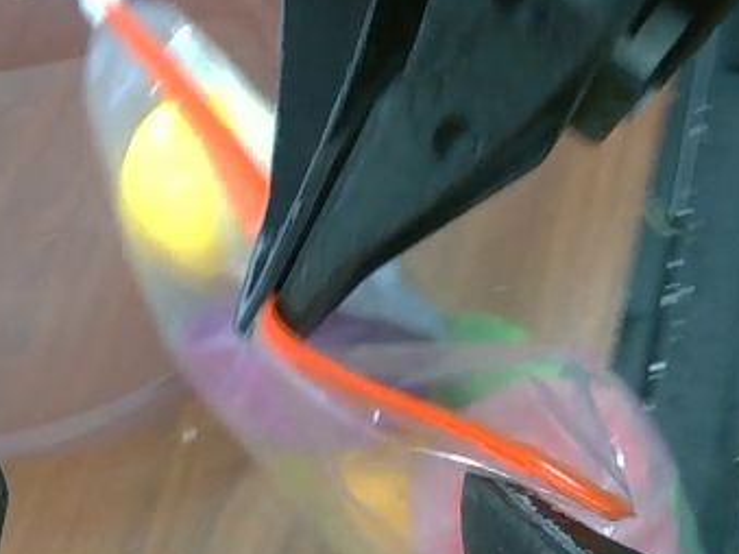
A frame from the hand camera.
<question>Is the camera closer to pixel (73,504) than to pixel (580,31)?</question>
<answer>nope</answer>
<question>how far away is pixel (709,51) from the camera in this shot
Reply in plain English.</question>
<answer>57.6 centimetres or so.</answer>
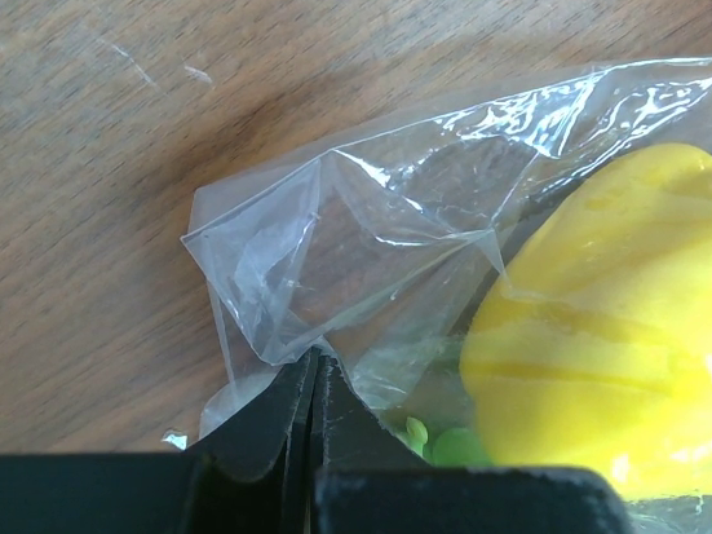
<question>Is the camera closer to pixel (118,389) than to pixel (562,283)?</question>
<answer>nope</answer>
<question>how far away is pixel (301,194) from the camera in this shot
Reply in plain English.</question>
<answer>12.9 centimetres or so.</answer>
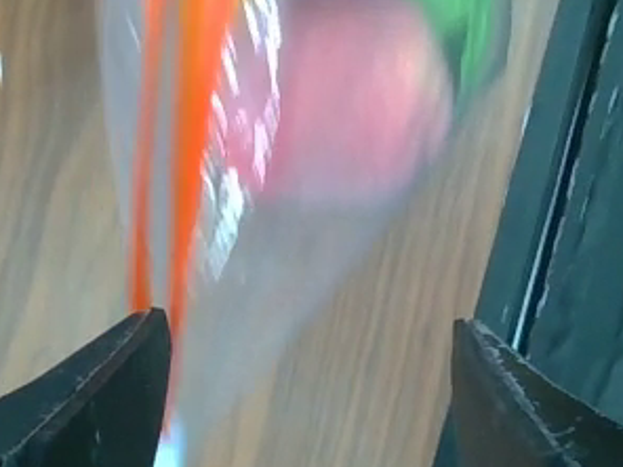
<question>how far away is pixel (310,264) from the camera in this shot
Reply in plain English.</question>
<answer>36.4 centimetres or so.</answer>
